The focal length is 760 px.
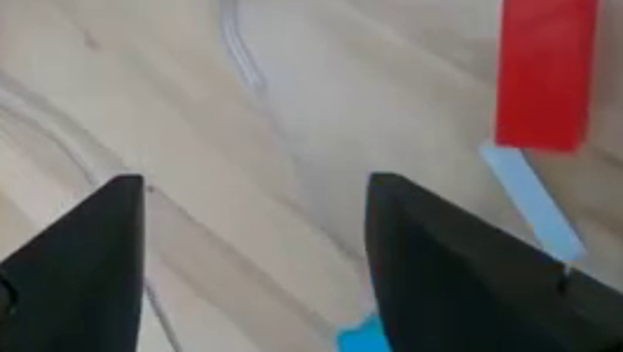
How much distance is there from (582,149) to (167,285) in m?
0.148

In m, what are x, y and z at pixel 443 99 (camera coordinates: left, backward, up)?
(-0.038, -0.232, 0.023)

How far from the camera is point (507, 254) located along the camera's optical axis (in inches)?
3.32

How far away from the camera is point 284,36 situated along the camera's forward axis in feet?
0.810

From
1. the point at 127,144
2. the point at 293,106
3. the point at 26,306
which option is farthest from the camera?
the point at 127,144

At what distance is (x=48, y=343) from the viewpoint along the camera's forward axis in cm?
6.1

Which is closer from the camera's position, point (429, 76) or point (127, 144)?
point (429, 76)

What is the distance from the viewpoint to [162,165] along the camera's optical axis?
274 mm

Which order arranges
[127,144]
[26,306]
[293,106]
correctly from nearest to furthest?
[26,306], [293,106], [127,144]

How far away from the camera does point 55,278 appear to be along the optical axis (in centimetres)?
7.2

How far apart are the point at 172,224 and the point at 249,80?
6.2 centimetres

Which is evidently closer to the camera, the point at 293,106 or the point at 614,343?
the point at 614,343

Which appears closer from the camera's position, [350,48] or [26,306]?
[26,306]

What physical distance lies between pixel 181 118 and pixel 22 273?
198 millimetres

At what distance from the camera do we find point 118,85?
0.275 meters

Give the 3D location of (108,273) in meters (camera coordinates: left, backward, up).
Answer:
(0.021, -0.079, -0.010)

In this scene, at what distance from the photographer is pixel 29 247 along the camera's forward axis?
79mm

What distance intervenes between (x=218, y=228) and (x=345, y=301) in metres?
0.050

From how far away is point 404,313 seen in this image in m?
0.098

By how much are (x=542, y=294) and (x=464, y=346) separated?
1.2cm

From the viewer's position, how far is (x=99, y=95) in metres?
0.279

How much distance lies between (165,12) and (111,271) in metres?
0.198

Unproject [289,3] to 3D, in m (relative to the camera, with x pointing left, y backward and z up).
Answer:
(0.007, -0.244, 0.056)
